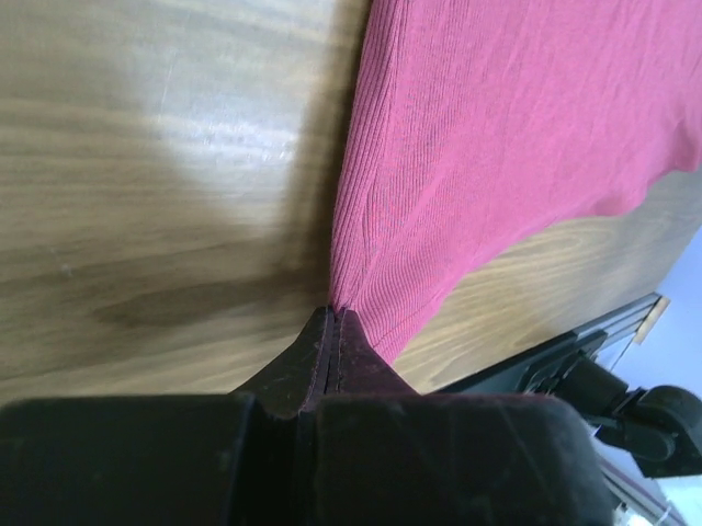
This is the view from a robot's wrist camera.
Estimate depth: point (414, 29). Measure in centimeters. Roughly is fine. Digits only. 13
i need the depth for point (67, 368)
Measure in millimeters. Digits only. 121
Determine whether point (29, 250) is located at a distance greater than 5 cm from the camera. Yes.
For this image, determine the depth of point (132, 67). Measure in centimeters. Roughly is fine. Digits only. 9
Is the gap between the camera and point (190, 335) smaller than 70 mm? No.
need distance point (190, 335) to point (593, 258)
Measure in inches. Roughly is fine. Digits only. 14
